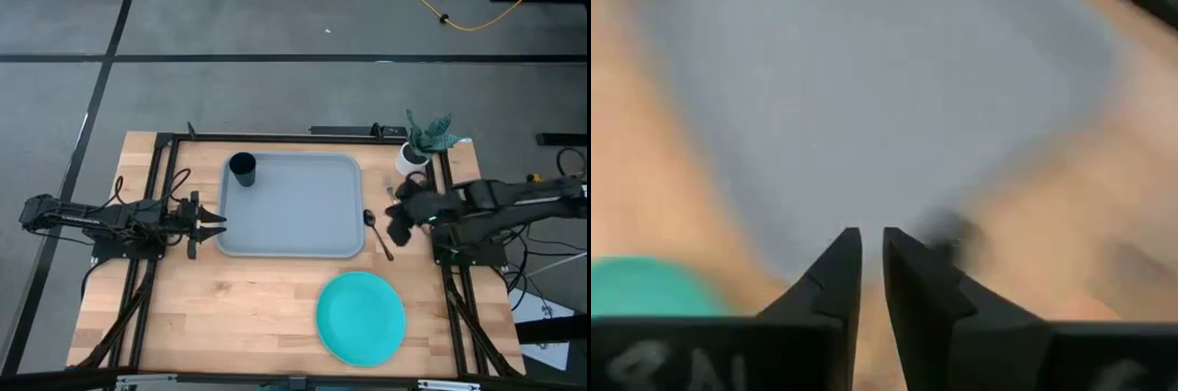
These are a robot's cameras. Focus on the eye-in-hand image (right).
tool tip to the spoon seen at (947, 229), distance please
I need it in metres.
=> approximately 0.183 m
